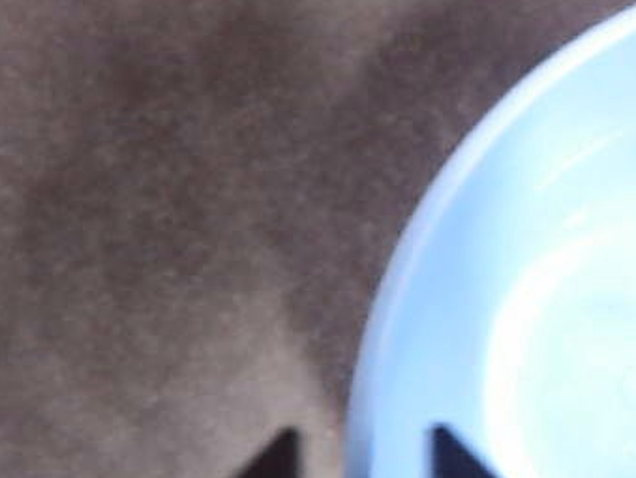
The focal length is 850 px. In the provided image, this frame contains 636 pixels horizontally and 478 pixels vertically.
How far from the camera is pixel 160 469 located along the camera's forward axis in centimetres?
16.2

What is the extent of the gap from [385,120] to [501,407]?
0.059 metres

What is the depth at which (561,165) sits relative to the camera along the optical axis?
0.146 m

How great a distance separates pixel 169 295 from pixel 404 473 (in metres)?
0.057

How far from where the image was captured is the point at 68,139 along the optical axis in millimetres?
161

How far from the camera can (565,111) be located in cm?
12.9

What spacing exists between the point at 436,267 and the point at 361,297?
4.5cm

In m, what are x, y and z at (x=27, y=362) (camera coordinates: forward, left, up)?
(0.160, 0.053, -0.023)

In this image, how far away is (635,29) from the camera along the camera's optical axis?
0.367 feet

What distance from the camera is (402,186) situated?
166 mm

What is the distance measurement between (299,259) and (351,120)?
29 mm

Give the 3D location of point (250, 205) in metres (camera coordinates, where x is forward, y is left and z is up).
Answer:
(0.164, 0.013, 0.006)

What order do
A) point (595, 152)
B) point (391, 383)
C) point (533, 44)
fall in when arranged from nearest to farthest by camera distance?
1. point (391, 383)
2. point (595, 152)
3. point (533, 44)

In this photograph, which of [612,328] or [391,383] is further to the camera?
[612,328]

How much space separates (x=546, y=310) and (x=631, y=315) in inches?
0.66

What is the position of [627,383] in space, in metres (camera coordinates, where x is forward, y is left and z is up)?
(0.160, -0.059, -0.028)

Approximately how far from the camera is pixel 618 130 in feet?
0.470

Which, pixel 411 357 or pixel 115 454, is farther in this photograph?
pixel 115 454

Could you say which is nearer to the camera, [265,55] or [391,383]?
[391,383]

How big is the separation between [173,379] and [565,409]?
7.4 cm

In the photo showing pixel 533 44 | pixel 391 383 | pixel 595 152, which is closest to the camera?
pixel 391 383

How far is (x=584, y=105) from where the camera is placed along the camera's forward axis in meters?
0.132

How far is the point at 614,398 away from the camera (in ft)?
0.524
